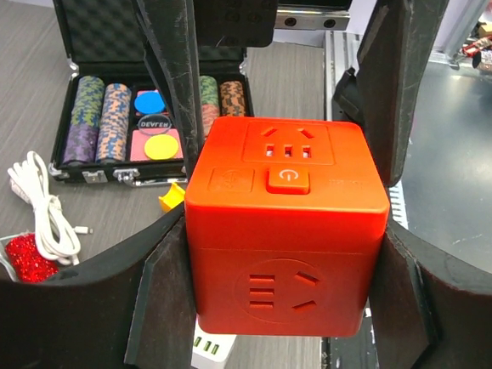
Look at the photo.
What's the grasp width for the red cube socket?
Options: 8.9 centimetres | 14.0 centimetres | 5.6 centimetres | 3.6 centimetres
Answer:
5.6 centimetres
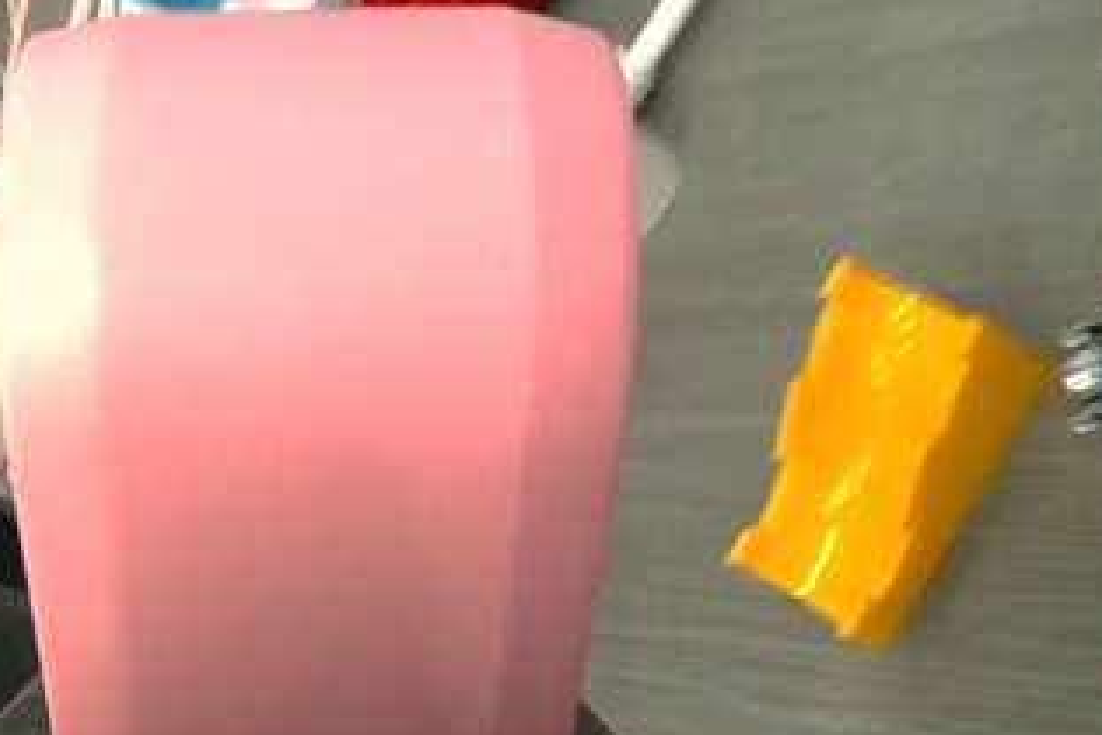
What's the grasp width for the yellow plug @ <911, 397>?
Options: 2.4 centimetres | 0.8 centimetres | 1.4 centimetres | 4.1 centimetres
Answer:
4.1 centimetres
